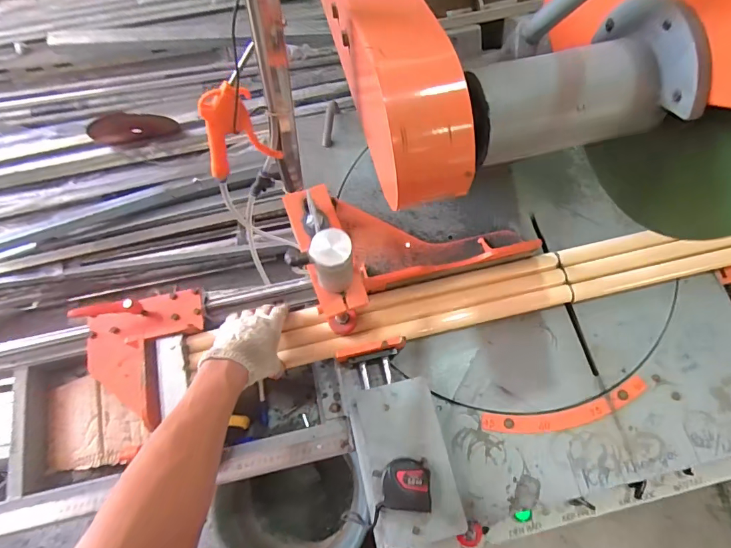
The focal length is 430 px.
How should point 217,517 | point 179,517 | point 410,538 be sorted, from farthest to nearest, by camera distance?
point 217,517
point 410,538
point 179,517

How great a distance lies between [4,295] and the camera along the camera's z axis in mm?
1379

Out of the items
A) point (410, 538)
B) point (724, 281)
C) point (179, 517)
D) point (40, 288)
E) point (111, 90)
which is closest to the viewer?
point (179, 517)

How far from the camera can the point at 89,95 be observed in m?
1.496

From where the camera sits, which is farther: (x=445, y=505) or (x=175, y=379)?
(x=175, y=379)

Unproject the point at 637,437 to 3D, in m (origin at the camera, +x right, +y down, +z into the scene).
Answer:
(0.387, 0.233, 0.613)

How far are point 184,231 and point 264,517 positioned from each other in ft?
2.950

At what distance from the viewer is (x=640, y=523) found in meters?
1.181

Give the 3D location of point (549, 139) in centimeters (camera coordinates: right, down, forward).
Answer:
(16.0, -11.7, 37.3)

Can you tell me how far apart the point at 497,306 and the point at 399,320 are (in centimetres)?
15.5

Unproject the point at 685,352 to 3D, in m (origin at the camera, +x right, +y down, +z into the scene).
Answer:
(0.481, 0.119, 0.647)

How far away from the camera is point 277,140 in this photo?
55.1 cm

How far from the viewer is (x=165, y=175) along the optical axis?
143.9cm

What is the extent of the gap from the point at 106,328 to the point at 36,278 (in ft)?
2.924

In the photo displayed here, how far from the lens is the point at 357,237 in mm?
714

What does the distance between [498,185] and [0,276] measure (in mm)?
1463

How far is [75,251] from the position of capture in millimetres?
1363

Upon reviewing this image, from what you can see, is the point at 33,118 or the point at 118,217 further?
the point at 33,118

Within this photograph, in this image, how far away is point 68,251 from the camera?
53.39 inches

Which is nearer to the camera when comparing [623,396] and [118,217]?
[623,396]

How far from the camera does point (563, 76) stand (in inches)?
14.04

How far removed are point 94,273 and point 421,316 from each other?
1.122 metres

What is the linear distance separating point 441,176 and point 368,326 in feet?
1.156
